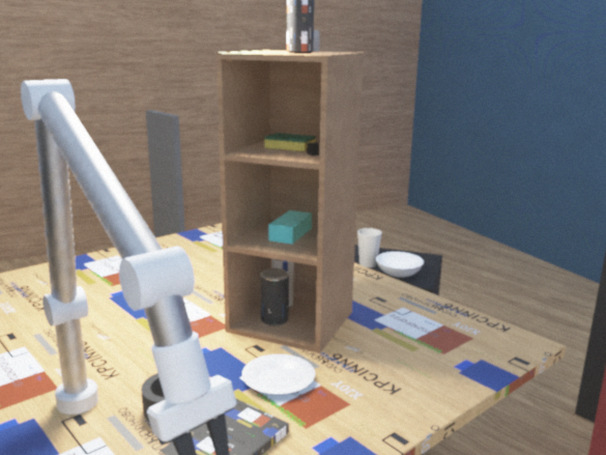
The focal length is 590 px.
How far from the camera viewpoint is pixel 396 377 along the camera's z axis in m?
1.193

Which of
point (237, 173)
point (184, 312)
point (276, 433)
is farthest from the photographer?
point (237, 173)

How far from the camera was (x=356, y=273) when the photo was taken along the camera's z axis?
5.633 ft

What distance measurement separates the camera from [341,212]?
4.223 feet

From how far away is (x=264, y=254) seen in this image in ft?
4.144

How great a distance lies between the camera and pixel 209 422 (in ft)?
2.159

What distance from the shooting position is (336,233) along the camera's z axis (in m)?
1.273

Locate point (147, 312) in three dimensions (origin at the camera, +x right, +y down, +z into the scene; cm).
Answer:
(-16.3, 8.9, 61.9)

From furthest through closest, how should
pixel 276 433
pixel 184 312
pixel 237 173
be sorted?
pixel 237 173, pixel 276 433, pixel 184 312

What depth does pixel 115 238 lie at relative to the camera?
2.153 ft

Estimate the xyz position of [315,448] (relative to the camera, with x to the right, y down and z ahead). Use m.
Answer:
(0.021, 0.368, 0.985)

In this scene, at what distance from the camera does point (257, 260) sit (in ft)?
4.753

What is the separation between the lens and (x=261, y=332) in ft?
4.409

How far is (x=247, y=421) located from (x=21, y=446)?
1.234 feet

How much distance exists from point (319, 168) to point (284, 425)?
0.481m

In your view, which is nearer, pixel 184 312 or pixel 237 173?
pixel 184 312

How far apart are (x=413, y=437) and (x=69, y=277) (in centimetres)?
64.5

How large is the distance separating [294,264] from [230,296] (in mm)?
222

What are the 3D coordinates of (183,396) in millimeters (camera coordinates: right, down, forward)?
(-126, 179, 623)

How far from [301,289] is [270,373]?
351 millimetres

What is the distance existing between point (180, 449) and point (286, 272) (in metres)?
0.747
